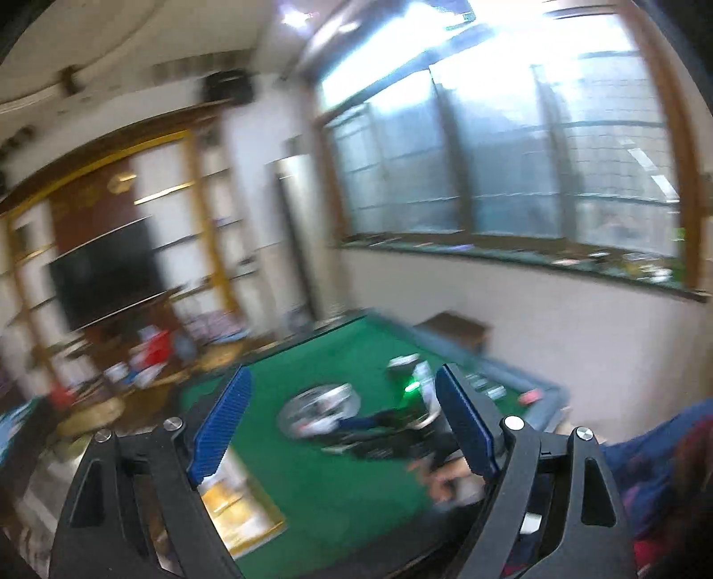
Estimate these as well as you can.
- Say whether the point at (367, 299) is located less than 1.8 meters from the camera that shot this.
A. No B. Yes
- A.
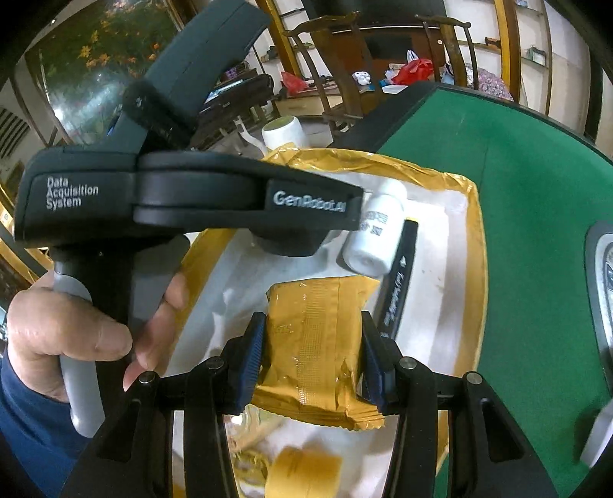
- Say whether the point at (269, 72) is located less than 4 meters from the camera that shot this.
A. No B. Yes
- B.
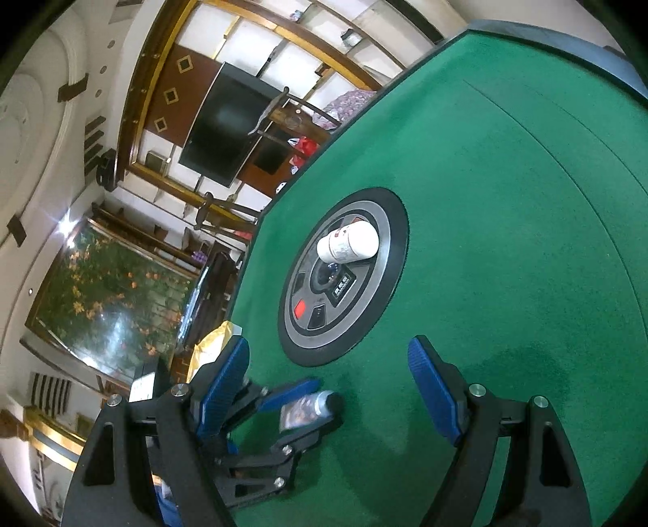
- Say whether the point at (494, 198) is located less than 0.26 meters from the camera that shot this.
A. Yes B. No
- A.
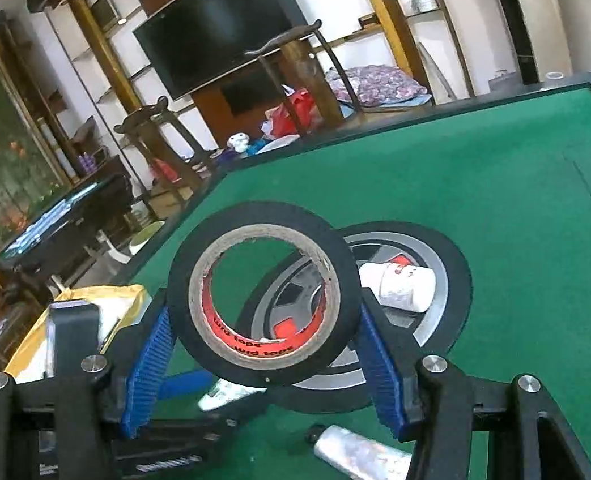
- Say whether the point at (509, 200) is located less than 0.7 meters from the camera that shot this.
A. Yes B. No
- A.
